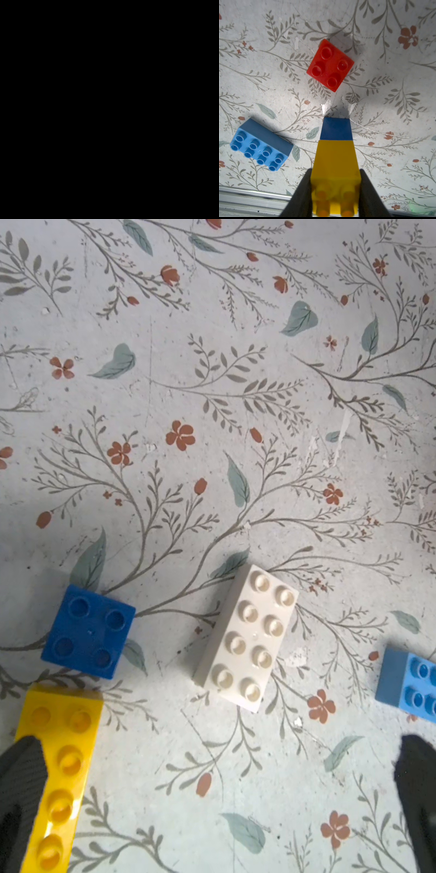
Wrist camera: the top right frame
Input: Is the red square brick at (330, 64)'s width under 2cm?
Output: Nope.
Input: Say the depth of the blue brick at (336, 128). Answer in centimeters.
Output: 12.8cm.
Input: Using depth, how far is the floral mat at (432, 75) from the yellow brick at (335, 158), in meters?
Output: 0.126m.
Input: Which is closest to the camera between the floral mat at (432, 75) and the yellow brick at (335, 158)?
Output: The yellow brick.
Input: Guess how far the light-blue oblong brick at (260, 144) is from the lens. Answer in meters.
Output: 0.143m.
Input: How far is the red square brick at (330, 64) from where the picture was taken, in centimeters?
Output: 10.7cm.
